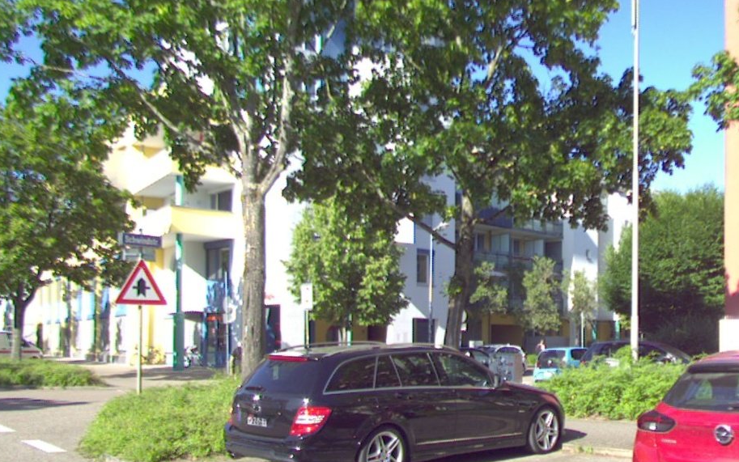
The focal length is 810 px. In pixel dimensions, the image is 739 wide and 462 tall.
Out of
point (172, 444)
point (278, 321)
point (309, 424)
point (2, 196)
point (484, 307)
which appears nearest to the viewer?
point (309, 424)

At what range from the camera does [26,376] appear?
2792 centimetres

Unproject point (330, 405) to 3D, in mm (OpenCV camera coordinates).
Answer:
(-362, 1646, 7790)

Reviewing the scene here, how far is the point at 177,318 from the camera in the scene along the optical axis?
39.3 metres

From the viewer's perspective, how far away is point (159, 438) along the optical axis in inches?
394

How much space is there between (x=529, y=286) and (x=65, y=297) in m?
34.2

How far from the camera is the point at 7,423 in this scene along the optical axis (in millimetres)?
15269

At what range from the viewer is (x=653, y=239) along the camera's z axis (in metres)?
26.9

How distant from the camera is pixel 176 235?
131 ft

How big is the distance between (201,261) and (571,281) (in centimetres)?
2412

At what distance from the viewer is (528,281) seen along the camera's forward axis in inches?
1914

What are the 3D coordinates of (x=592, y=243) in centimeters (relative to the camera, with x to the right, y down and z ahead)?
(1647, 86, 5816)

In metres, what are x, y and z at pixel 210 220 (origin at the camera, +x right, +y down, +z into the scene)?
(-7.53, -0.41, 40.58)

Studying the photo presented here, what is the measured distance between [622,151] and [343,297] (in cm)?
2029

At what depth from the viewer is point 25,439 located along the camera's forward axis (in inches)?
493

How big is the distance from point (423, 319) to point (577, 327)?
15360 mm

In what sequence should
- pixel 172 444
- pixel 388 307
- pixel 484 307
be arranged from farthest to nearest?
pixel 484 307
pixel 388 307
pixel 172 444

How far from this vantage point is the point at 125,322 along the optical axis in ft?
149

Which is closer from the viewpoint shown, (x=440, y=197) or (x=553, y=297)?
(x=440, y=197)

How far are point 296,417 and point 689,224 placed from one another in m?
21.6

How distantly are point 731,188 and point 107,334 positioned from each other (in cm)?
3790

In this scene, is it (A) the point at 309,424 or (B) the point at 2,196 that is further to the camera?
(B) the point at 2,196

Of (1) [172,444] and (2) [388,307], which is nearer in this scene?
(1) [172,444]
